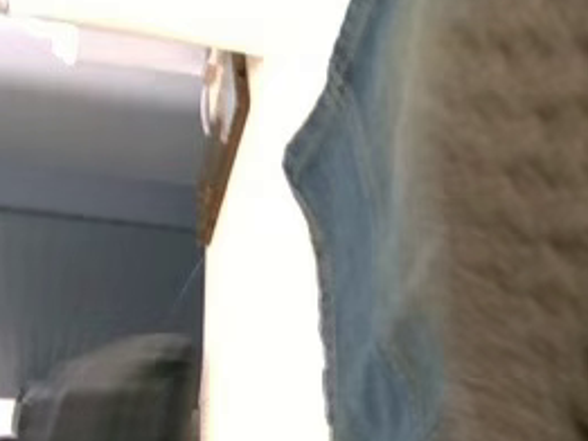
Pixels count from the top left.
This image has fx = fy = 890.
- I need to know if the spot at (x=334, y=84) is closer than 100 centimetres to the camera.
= yes
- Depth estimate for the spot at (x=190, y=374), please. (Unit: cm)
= 7.4
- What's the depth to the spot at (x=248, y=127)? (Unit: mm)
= 756
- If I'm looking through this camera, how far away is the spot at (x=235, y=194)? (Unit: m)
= 0.792
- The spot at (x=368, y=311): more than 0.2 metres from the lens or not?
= yes
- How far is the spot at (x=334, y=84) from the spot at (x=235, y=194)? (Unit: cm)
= 31.9
